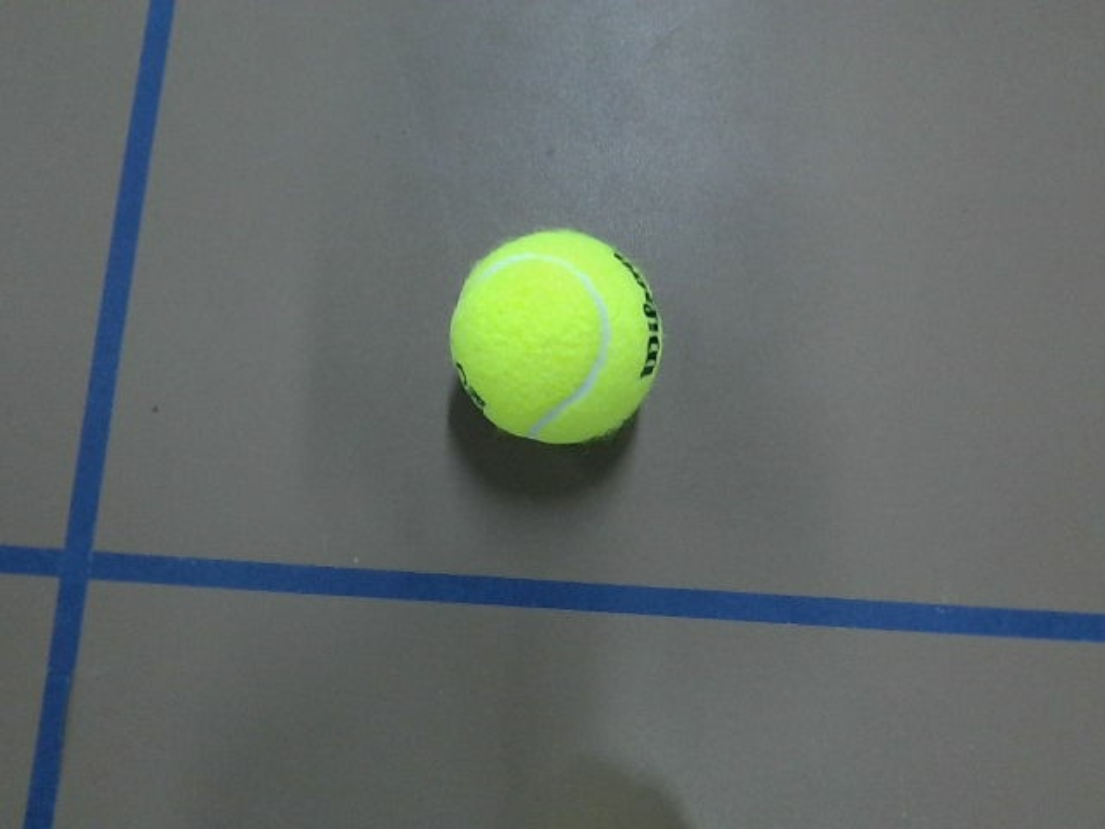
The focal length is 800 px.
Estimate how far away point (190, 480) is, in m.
0.288
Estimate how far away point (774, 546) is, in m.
0.287
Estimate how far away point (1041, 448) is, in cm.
29.2
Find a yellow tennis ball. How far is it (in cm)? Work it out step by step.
Pixel: (555, 335)
Edge pixels: (457, 303), (657, 370)
Size in pixels = √((657 − 457)² + (370 − 303)²) = 211 px
Real size ≈ 6.6 cm
Depth = focal length × real size / size in pixels = 800 × 6.6 / 211 = 25.0 cm
